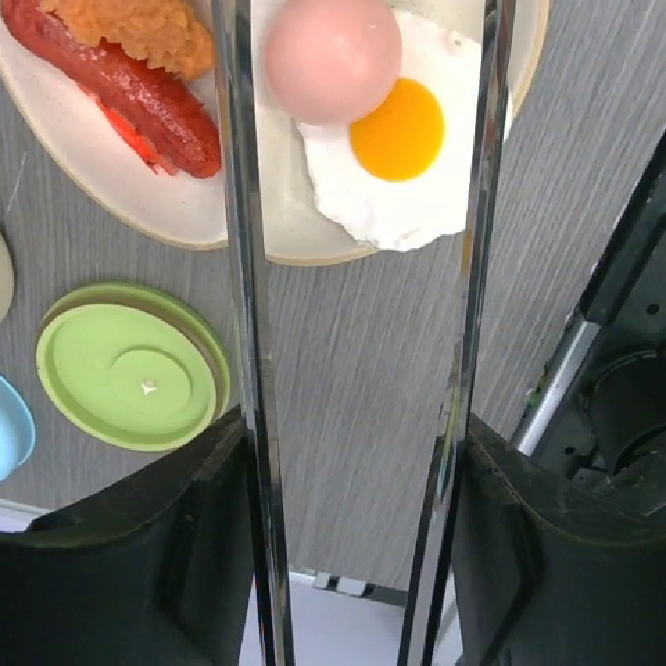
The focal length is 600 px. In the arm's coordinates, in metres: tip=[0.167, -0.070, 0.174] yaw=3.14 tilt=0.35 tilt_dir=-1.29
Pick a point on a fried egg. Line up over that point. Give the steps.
Fried egg: at (390, 160)
Spot straight below the gripper: (386, 229)
Error right in the picture ≈ 0.001 m
Error up in the picture ≈ 0.029 m
Picture right, in the arm's axes = (cos(yaw), sin(yaw)) = (cos(3.14), sin(3.14)) = (-1.000, 0.002)
Picture up, in the arm's axes = (-sin(yaw), cos(yaw)) = (-0.002, -1.000)
Move = error right × picture right + error up × picture up = 0.001 × (-1.000, 0.002) + 0.029 × (-0.002, -1.000) = (-0.001, -0.029) m
Goal = tip + move = (0.167, -0.070) + (-0.001, -0.029) = (0.166, -0.099) m
Distance to move = √((-0.001)² + (-0.029)²) = 0.029 m
Lined up before the move (within 0.02 m)? 0.029 ≥ 0.02, so no
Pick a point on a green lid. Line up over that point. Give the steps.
Green lid: at (128, 382)
Spot straight below the gripper: (386, 229)
Error right in the picture ≈ -0.150 m
Error up in the picture ≈ -0.110 m
Picture right, in the arm's axes = (cos(yaw), sin(yaw)) = (cos(3.14), sin(3.14)) = (-1.000, 0.002)
Picture up, in the arm's axes = (-sin(yaw), cos(yaw)) = (-0.002, -1.000)
Move = error right × picture right + error up × picture up = -0.150 × (-1.000, 0.002) + (-0.110) × (-0.002, -1.000) = (0.150, 0.110) m
Goal = tip + move = (0.167, -0.070) + (0.150, 0.110) = (0.317, 0.040) m
Distance to move = √(0.150² + 0.110²) = 0.186 m
Lined up before the move (within 0.02 m)? 0.186 ≥ 0.02, so no
